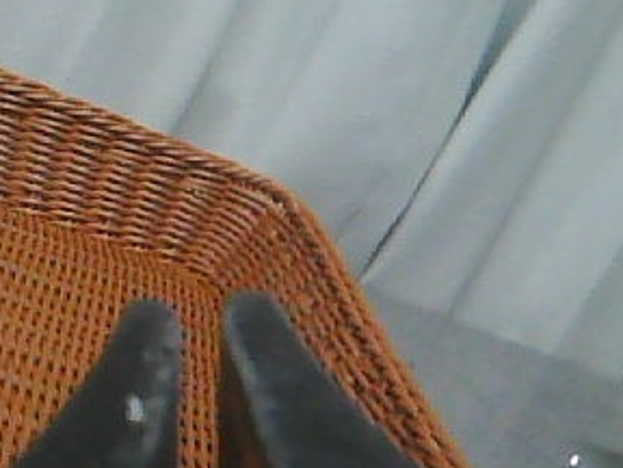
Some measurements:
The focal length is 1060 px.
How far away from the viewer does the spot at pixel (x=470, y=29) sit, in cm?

The spot at pixel (x=470, y=29) sits about 67.4 cm away.

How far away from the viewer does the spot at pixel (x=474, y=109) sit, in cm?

The spot at pixel (x=474, y=109) sits about 70.1 cm away.

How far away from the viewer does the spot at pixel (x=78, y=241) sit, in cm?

The spot at pixel (x=78, y=241) sits about 52.6 cm away.

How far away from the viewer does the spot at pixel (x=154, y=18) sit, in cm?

The spot at pixel (x=154, y=18) sits about 62.3 cm away.

